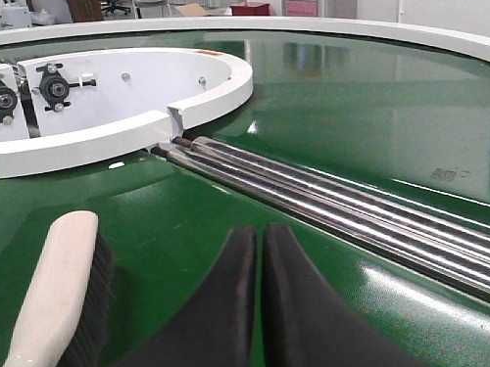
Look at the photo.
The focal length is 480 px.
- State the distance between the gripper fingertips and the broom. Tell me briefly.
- roughly 0.218 m
